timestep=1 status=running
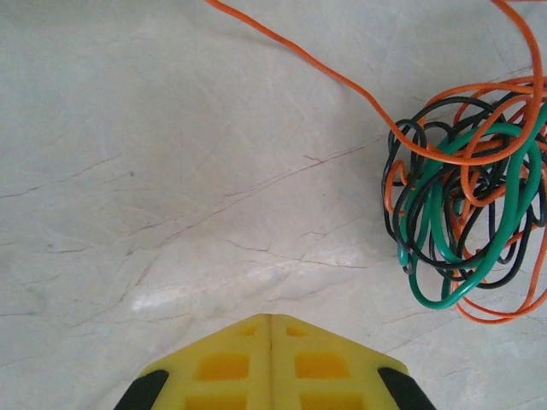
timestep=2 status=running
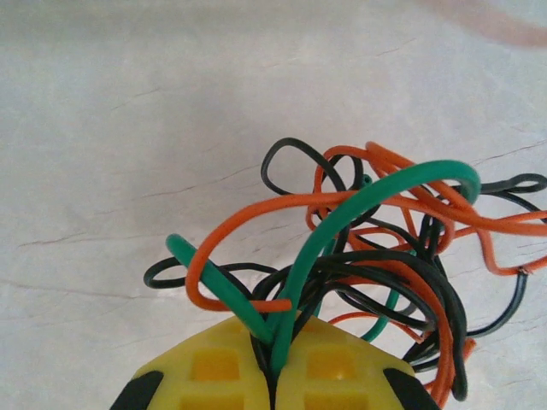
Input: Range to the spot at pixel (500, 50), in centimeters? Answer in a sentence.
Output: In this image, the depth of the spot at pixel (500, 50) is roughly 12.9 cm.
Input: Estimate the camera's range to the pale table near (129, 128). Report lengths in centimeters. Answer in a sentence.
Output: The depth at the pale table near (129, 128) is 11.1 cm.
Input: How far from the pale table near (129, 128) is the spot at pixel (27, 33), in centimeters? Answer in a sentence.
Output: Measured point to point, the spot at pixel (27, 33) and the pale table near (129, 128) are 3.8 cm apart.
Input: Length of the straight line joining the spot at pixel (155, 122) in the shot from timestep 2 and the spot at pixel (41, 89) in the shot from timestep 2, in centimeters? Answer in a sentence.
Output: The spot at pixel (41, 89) in the shot from timestep 2 lies at a distance from the spot at pixel (155, 122) in the shot from timestep 2 of about 3.5 cm.
